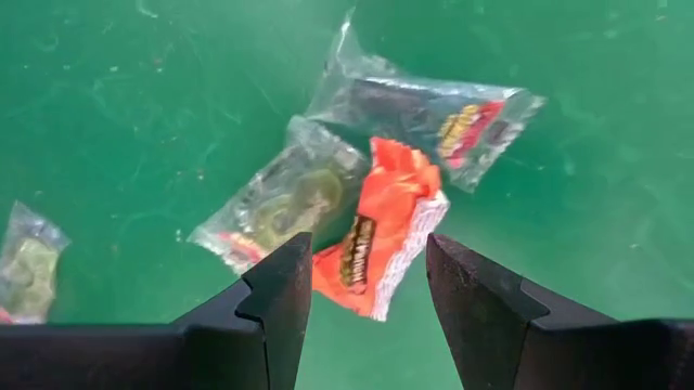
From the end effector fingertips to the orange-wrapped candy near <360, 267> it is 0.7 inches.
